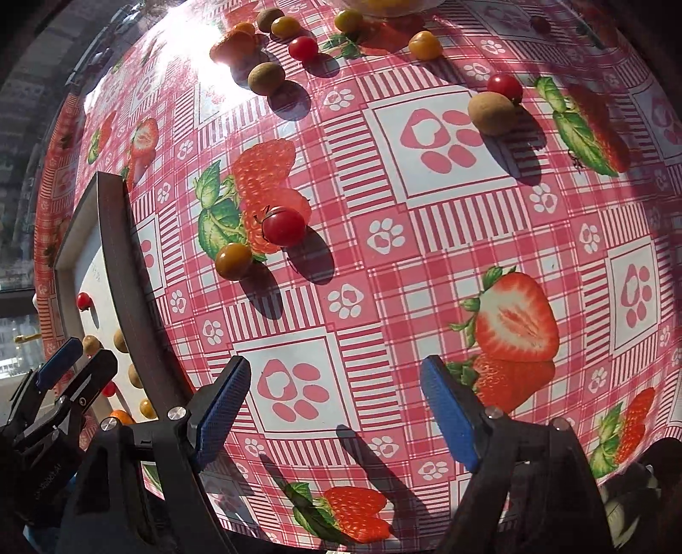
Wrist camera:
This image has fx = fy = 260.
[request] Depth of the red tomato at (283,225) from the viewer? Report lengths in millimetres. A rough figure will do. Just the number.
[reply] 128
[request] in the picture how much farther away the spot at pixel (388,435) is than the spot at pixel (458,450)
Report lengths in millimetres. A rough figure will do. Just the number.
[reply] 71
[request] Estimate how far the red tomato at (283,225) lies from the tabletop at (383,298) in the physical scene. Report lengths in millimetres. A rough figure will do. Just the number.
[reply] 64
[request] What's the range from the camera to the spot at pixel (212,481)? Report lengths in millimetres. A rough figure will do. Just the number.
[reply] 189
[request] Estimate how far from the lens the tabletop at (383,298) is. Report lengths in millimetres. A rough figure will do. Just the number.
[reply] 135
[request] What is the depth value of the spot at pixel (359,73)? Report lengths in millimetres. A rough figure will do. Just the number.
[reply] 127
